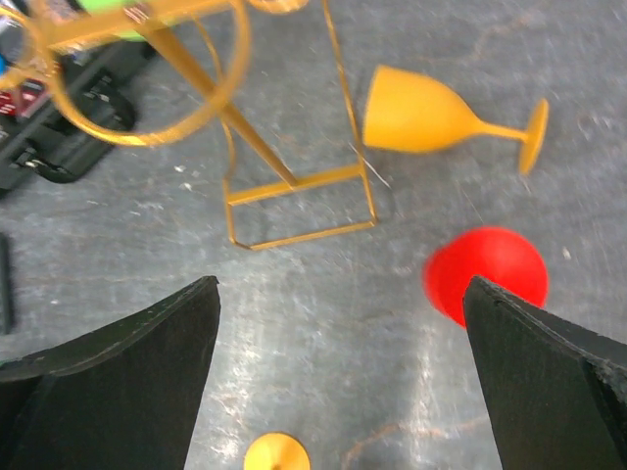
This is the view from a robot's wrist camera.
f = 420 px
How far does the camera sit from the spot at pixel (166, 269)?
1. 1137 mm
2. 519 mm
2.
whats closer to the camera the spot at pixel (592, 443) or the spot at pixel (273, 222)
1. the spot at pixel (592, 443)
2. the spot at pixel (273, 222)
1.
How much farther away does the spot at pixel (569, 34) sit than the spot at pixel (498, 325)?
1. 333 mm
2. 692 mm
1.
